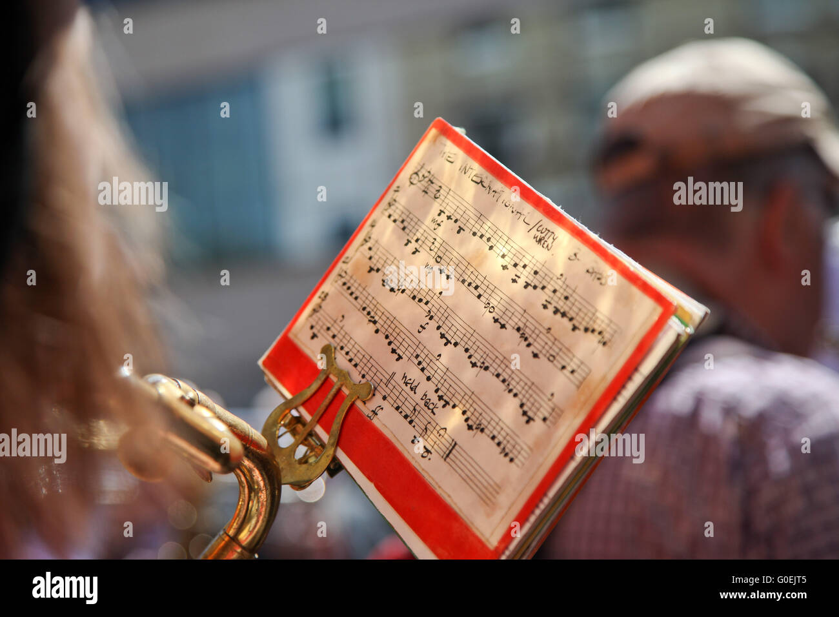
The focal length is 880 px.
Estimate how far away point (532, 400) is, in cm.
40.0
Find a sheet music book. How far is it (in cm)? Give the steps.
Location: (477, 350)
Opposite edges: (470, 555), (484, 152)
Span in the image = sqrt((484 - 470)^2 + (555 - 152)^2) = 403 px
True span: about 19.0 cm
Depth = focal length * true span / span in the image = 880 * 19.0 / 403 = 41.5 cm
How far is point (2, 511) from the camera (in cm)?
56.3
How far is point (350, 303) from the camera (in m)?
0.45
